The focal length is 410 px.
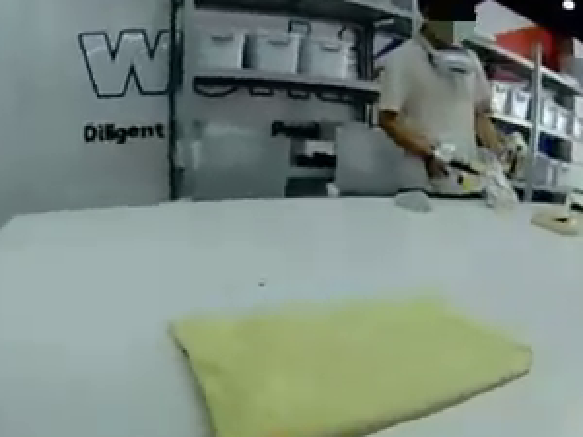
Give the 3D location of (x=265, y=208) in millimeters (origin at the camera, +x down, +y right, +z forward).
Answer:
(-25, -67, 1059)

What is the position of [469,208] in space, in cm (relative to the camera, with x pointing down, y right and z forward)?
(-4.8, 60.1, 130.4)

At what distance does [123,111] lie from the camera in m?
2.434

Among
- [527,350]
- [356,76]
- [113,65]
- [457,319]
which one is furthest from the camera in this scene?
[356,76]

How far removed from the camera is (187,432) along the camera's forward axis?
271 mm

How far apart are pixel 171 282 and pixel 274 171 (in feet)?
5.098

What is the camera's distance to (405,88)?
5.069 feet

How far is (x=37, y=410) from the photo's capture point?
0.263m

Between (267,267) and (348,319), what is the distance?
0.197 m

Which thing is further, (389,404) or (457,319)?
(457,319)

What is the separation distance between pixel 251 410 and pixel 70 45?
263.5cm

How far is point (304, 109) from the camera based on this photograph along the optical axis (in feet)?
9.732

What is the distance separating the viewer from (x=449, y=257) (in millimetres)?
751

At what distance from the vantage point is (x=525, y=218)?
1.272 m

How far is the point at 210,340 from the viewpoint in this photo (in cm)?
39.4

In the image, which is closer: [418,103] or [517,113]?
[418,103]

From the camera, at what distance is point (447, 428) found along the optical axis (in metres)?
0.289

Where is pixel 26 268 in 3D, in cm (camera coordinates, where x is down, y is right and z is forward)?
(7.1, -42.7, 56.5)

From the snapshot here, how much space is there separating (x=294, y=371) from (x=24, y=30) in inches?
105.44

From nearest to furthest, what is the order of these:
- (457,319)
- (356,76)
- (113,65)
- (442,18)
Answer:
(457,319) < (442,18) < (113,65) < (356,76)

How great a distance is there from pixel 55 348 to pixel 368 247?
57.2 centimetres

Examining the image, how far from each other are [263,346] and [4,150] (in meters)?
2.488

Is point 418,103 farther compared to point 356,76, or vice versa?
point 356,76
